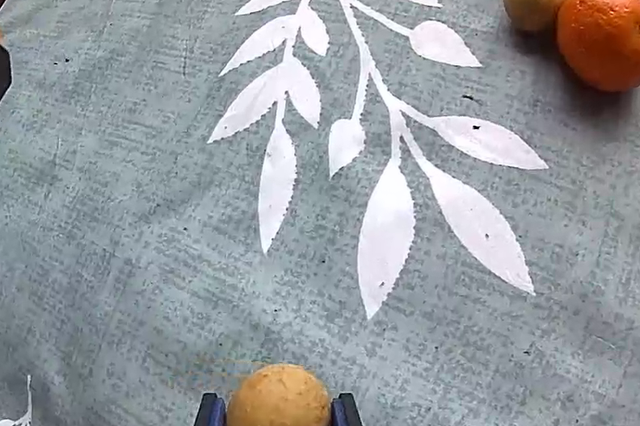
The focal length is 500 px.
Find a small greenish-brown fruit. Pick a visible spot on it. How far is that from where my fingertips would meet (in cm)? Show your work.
Where the fingertips would meet: at (278, 424), depth ≈ 12.9 cm
Small greenish-brown fruit: at (276, 418), depth ≈ 11.2 cm
Ahead = object depth − fingertip depth = 11.2 − 12.9 = -1.7 cm
Right of the fingertips ≈ 0.0 cm
Down from the fingertips ≈ -0.6 cm
Distance = √(ahead² + right² + down²) = √((-1.7)² + 0.0² + (-0.6)²) = 1.8 cm
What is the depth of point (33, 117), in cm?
21.9
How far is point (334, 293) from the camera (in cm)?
15.8
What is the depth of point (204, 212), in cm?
17.9
